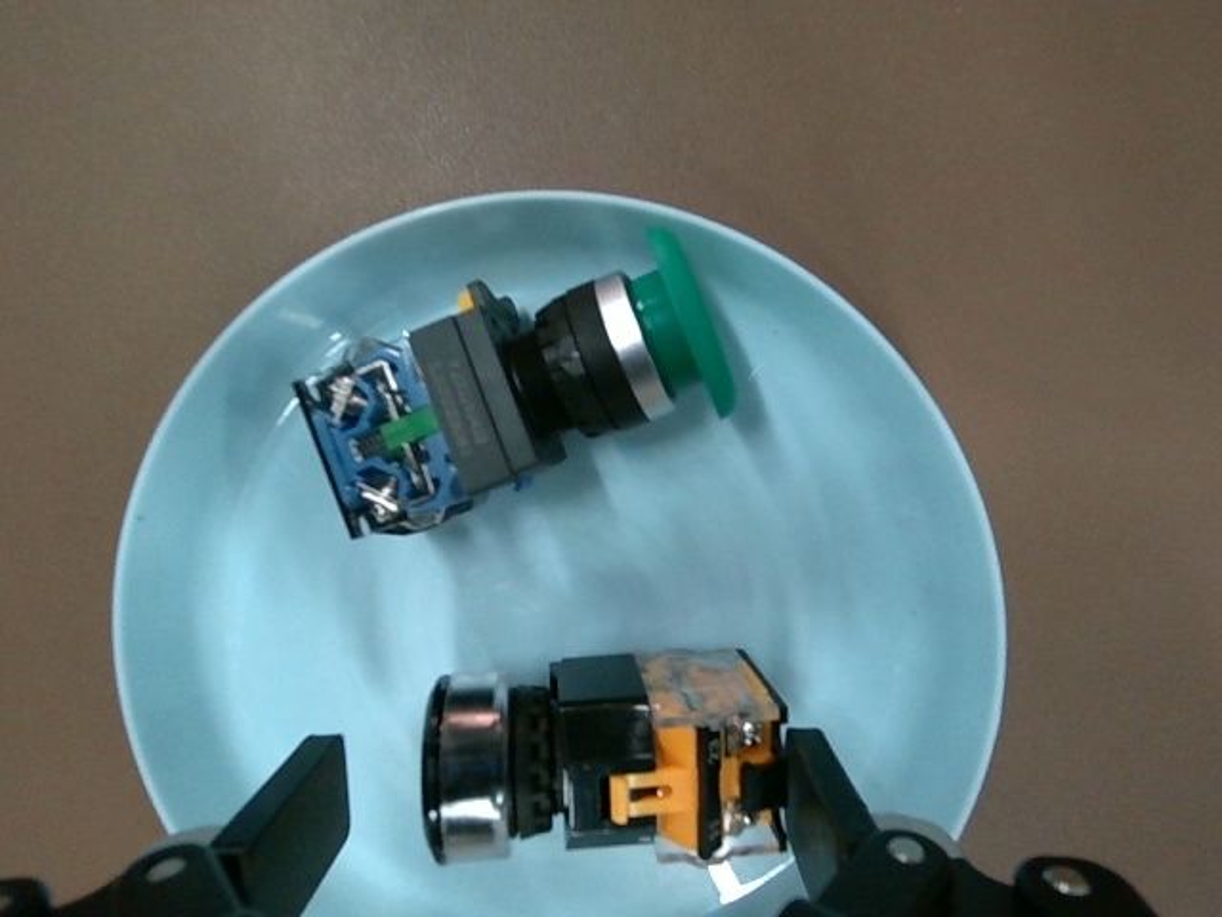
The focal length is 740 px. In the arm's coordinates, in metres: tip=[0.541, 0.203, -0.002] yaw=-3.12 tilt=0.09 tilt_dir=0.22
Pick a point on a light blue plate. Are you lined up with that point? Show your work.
Light blue plate: pixel (230, 633)
Where the gripper would land: (570, 746)
Gap right in the picture ≈ -0.081 m
Gap up in the picture ≈ 0.024 m
Picture right, in the arm's axes = (cos(yaw), sin(yaw)) = (cos(-3.12), sin(-3.12)) = (-1.000, -0.022)
Picture up, in the arm's axes = (-sin(yaw), cos(yaw)) = (0.022, -1.000)
Move = gap right × picture right + gap up × picture up = -0.081 × (-1.000, -0.022) + 0.024 × (0.022, -1.000) = (0.082, -0.022) m
Goal = tip + move = (0.541, 0.203) + (0.082, -0.022) = (0.623, 0.181) m
Distance to move = √(0.082² + (-0.022)²) = 0.085 m
Lined up (within 0.02 m)? 0.085 ≥ 0.02, so no
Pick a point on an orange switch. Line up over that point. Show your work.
Orange switch: pixel (606, 763)
Where the gripper would land: (570, 746)
Gap right in the picture ≈ 0.011 m
Gap up in the picture ≈ 0.013 m, ignoring height (the point only appears below the landing spot because of the viewpoint)
Picture right, in the arm's axes = (cos(yaw), sin(yaw)) = (cos(-3.12), sin(-3.12)) = (-1.000, -0.022)
Picture up, in the arm's axes = (-sin(yaw), cos(yaw)) = (0.022, -1.000)
Move = gap right × picture right + gap up × picture up = 0.011 × (-1.000, -0.022) + 0.013 × (0.022, -1.000) = (-0.011, -0.013) m
Goal = tip + move = (0.541, 0.203) + (-0.011, -0.013) = (0.530, 0.190) m
Distance to move = √((-0.011)² + (-0.013)²) = 0.017 m
Lined up before the move (within 0.02 m)? 0.017 < 0.02, so yes
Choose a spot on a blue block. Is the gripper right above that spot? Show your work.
Blue block: pixel (537, 390)
Where the gripper would land: (570, 746)
Gap right in the picture ≈ -0.001 m
Gap up in the picture ≈ 0.079 m
Picture right, in the arm's axes = (cos(yaw), sin(yaw)) = (cos(-3.12), sin(-3.12)) = (-1.000, -0.022)
Picture up, in the arm's axes = (-sin(yaw), cos(yaw)) = (0.022, -1.000)
Move = gap right × picture right + gap up × picture up = -0.001 × (-1.000, -0.022) + 0.079 × (0.022, -1.000) = (0.003, -0.079) m
Goal = tip + move = (0.541, 0.203) + (0.003, -0.079) = (0.544, 0.124) m
Distance to move = √(0.003² + (-0.079)²) = 0.079 m
Lined up (within 0.02 m)? 0.079 ≥ 0.02, so no
